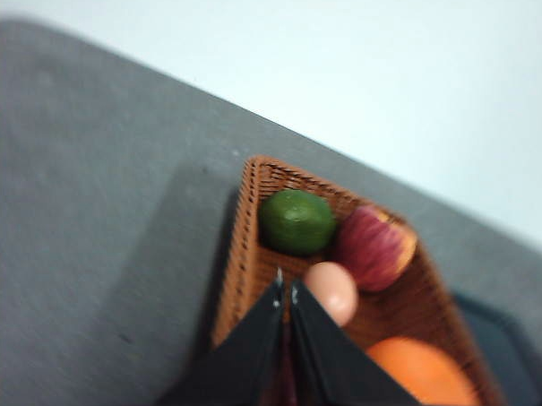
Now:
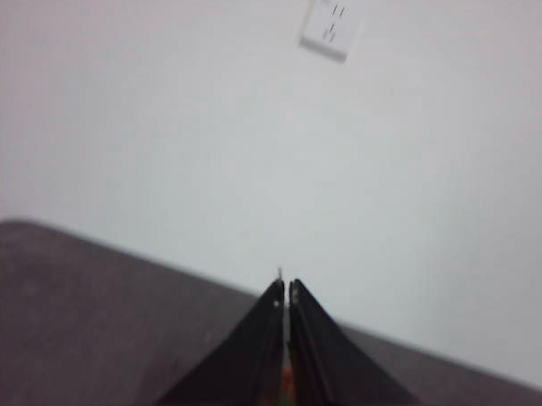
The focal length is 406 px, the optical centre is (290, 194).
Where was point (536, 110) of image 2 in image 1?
out of view
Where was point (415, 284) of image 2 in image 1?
[454, 129]
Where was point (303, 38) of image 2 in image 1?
out of view
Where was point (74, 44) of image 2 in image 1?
out of view
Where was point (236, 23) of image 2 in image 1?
out of view
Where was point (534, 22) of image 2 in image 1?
out of view
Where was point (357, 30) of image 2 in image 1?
out of view
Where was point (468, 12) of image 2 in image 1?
out of view
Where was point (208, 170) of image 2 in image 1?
out of view
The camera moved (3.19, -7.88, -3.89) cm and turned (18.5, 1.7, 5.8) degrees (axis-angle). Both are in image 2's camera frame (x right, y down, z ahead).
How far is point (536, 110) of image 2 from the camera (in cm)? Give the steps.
Same point in image 1: out of view, so can't triangulate
Depth ≈ 75.9 cm
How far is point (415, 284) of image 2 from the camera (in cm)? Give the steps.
Same point in image 1: (454, 129)
Lens distortion: small
Corrected for the turn = (454, 129) rotated by (-18.5, -1.7, -5.8) degrees = (439, 246)
Parallax in y = 246 - 284 = -38 px
Pixels from centre = 246 - 194 = 52 px
Depth = (focal length · move down - pixels from centre · move ahead) / parallax = (406 · (-7.88) - 52 · (-3.89)) / (-38) = (-3199.28 - (-202.28)) / (-38) = -2997 / (-38) = 78.9 cm
